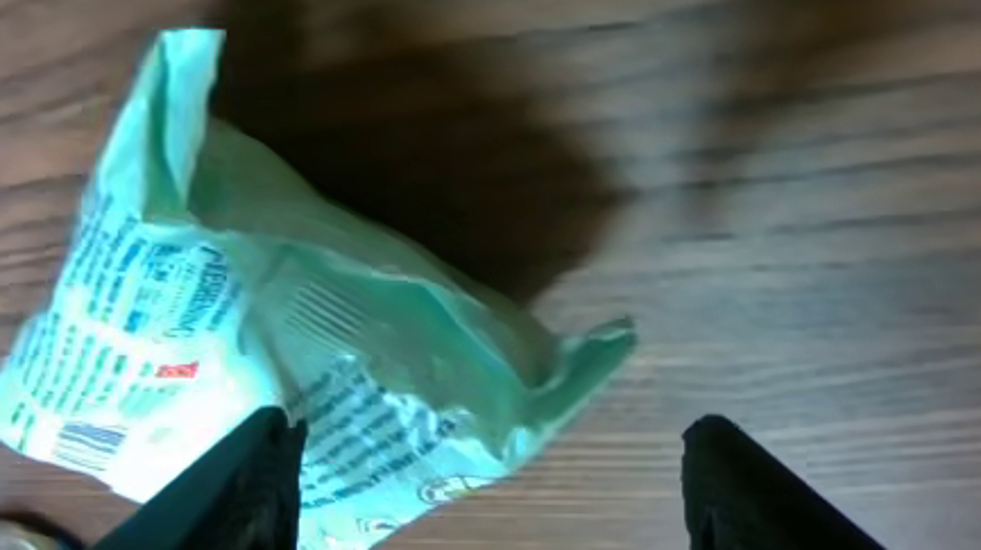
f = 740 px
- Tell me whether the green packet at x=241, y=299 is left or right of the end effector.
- left
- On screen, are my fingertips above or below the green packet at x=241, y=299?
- below
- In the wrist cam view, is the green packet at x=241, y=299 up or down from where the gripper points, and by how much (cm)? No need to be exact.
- 2 centimetres up
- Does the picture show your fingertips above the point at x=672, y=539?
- yes
